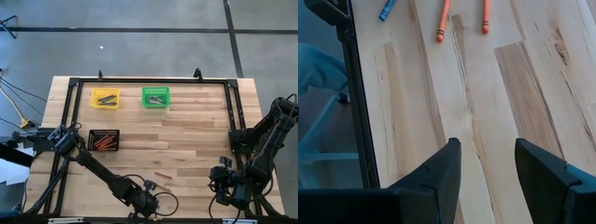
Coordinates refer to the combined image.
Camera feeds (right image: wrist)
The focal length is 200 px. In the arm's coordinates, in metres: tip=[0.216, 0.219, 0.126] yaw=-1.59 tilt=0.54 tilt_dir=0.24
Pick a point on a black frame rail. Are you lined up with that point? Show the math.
Black frame rail: pixel (356, 106)
Going straight down, the gripper lands at: (498, 145)
Gap right in the image ≈ -0.188 m
Gap up in the image ≈ 0.050 m
Image right, in the arm's axes = (cos(yaw), sin(yaw)) = (cos(-1.59), sin(-1.59)) = (-0.019, -1.000)
Image up, in the arm's axes = (-sin(yaw), cos(yaw)) = (1.000, -0.019)
Move = gap right × image right + gap up × image up = -0.188 × (-0.019, -1.000) + 0.050 × (1.000, -0.019) = (0.054, 0.187) m
Target = tip + move = (0.216, 0.219) + (0.054, 0.187) = (0.270, 0.406) m
Distance to move = √(0.054² + 0.187²) = 0.195 m
Lined up (within 0.02 m)? 0.195 ≥ 0.02, so no
